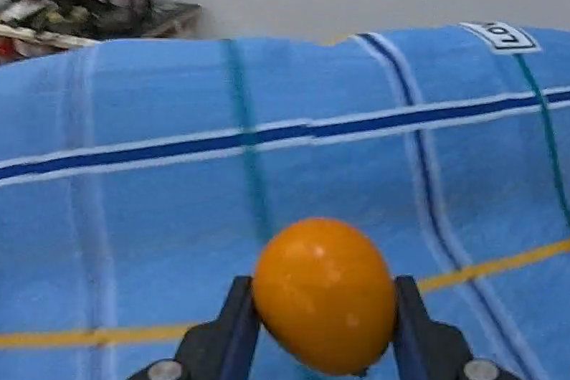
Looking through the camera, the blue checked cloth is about 6.9 inches away.
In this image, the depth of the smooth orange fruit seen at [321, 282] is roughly 3.9 inches.
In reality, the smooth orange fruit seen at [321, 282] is 1.6 inches wide.
